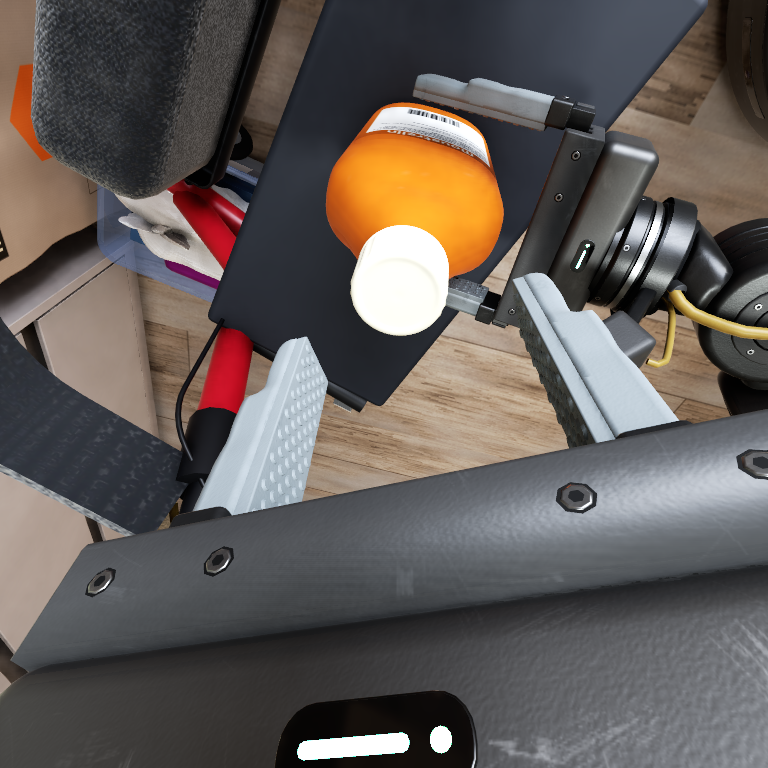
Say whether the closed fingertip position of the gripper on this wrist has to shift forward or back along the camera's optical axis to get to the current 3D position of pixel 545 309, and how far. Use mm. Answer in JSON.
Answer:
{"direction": "back", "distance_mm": 33}

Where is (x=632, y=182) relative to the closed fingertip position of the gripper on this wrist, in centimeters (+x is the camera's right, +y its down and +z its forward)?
(11.3, -8.3, 7.5)

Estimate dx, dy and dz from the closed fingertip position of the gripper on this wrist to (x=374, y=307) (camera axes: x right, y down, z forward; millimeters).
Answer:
(-13, -15, 34)

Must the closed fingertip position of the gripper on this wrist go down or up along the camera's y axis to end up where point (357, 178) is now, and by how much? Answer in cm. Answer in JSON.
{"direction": "up", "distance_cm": 8.4}

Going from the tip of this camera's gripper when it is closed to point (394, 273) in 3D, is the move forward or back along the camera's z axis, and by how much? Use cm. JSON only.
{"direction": "forward", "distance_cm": 2.4}

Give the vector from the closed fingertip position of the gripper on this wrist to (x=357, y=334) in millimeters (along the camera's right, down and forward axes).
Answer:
(-38, -38, 348)

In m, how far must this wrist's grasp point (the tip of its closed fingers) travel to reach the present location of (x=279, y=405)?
0.05

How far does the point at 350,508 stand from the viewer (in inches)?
2.64

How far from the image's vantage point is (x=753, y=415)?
0.192 feet

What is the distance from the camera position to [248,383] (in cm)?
131.1

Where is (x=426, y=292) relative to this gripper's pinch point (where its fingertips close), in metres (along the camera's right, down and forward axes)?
(0.007, -0.019, 0.027)

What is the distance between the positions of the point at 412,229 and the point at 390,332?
0.139 ft

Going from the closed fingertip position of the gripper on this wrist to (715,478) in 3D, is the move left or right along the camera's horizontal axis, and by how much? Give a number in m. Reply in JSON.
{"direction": "right", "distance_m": 0.029}

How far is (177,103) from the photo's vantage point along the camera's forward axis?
0.42 meters

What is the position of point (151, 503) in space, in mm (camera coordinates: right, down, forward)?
(-182, 93, 357)

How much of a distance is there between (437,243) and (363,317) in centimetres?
4.3

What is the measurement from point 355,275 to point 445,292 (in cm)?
3.6

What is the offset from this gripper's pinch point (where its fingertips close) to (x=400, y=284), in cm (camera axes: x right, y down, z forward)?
(-0.3, -2.2, 2.6)

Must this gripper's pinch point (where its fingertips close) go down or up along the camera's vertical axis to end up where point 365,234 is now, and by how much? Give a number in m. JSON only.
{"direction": "up", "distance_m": 0.052}

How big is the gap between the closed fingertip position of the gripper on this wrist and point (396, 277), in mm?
35
